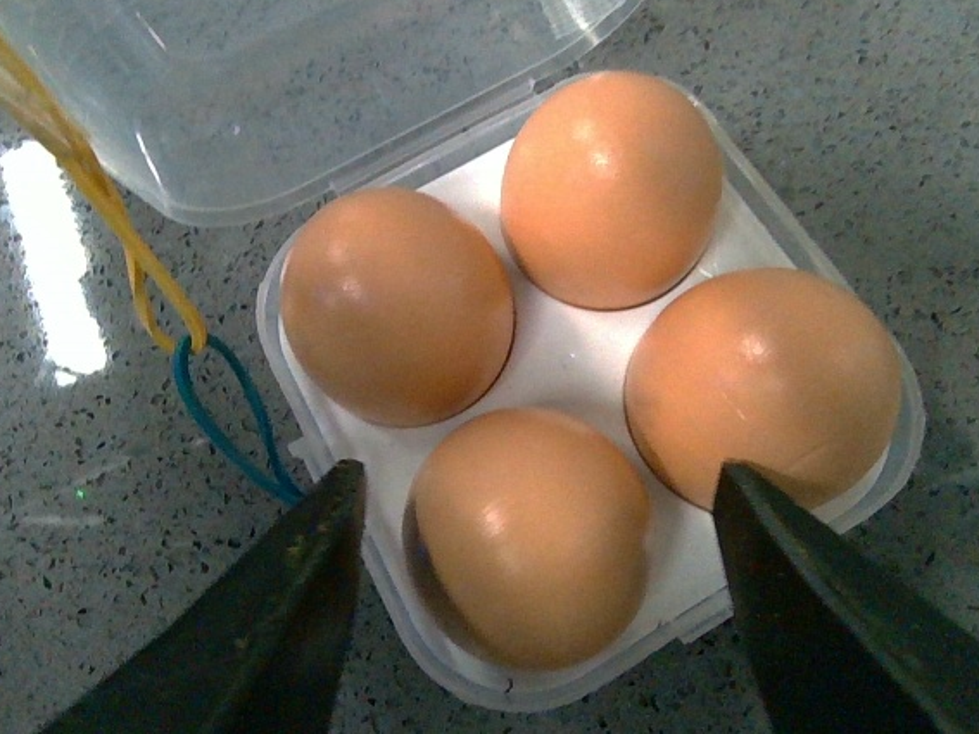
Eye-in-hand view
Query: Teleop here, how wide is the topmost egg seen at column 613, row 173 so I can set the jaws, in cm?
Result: 3.9 cm
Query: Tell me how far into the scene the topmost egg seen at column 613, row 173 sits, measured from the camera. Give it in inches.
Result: 4.5 in
